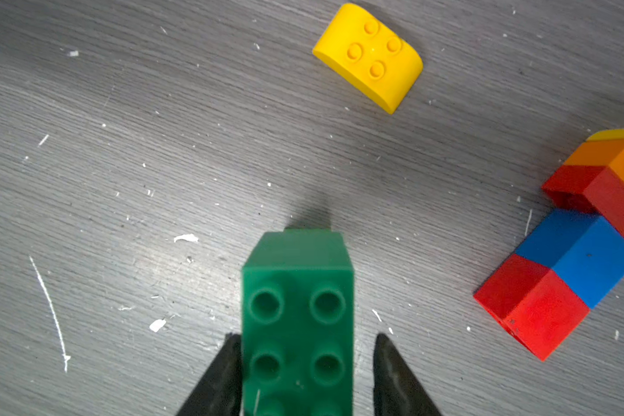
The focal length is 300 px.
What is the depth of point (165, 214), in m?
0.198
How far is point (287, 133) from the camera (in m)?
0.193
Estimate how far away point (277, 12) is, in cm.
18.9
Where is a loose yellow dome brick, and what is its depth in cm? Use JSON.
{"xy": [367, 56], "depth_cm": 16.9}
